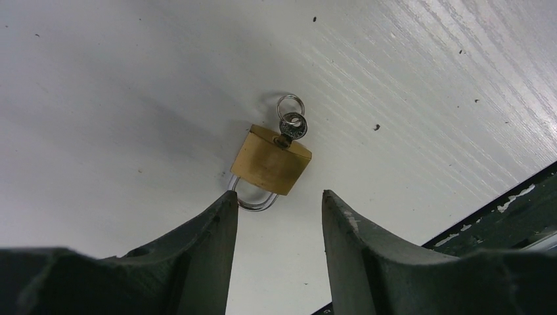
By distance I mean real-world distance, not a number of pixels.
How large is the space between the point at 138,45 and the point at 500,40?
0.551 ft

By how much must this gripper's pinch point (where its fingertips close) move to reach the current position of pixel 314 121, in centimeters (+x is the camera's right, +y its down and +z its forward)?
(1.9, -3.9, 0.4)

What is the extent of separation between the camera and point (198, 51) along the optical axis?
0.449ft

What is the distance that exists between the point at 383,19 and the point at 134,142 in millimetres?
149

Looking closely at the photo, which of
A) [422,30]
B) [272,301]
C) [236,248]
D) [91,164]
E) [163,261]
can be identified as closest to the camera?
[163,261]

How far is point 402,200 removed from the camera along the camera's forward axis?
17.9 cm

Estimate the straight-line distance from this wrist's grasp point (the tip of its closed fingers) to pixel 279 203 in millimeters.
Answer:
39

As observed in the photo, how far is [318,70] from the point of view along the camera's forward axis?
138mm

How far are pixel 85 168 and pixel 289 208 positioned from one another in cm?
13.4

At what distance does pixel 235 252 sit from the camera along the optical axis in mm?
217

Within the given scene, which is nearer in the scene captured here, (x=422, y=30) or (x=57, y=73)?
(x=422, y=30)

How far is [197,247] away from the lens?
0.079 metres

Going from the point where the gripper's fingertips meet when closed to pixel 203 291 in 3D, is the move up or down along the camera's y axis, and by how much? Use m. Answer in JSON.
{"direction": "down", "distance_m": 0.021}

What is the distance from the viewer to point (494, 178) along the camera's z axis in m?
0.166

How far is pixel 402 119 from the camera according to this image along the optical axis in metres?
0.150

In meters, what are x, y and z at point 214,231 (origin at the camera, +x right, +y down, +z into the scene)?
(-0.023, 0.025, 0.097)

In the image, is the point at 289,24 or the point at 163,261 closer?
the point at 163,261

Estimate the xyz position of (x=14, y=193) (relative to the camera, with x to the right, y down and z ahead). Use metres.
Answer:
(-0.187, 0.025, 0.196)

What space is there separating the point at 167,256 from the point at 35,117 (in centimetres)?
15.5

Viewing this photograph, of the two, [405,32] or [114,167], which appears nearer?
[405,32]

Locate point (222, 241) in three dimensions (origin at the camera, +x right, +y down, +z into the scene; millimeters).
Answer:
(-24, 33, 112)

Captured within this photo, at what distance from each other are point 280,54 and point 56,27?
10.8 centimetres

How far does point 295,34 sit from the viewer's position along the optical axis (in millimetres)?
130

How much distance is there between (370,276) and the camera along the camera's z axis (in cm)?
6.7

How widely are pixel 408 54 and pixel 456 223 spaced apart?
0.122m

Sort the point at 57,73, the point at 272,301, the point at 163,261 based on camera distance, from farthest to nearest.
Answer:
the point at 272,301 → the point at 57,73 → the point at 163,261

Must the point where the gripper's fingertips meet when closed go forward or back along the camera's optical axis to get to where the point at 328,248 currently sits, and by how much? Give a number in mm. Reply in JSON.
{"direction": "back", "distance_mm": 22}
